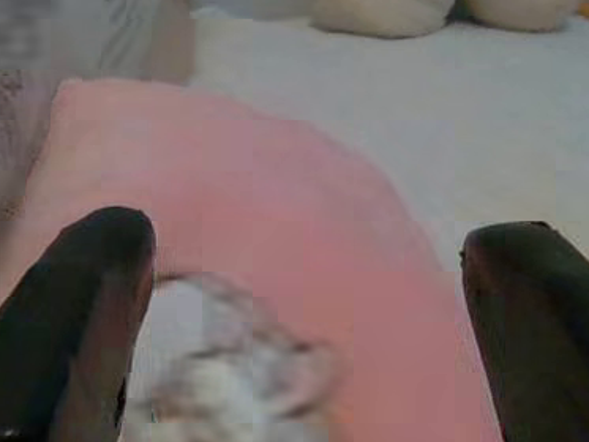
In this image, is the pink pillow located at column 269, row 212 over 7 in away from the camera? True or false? true
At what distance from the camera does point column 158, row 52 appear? 34.0 in
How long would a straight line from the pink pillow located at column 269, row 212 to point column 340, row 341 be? 3.0 in
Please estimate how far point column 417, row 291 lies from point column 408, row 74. 27.7 in
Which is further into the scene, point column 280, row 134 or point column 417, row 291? point column 280, row 134
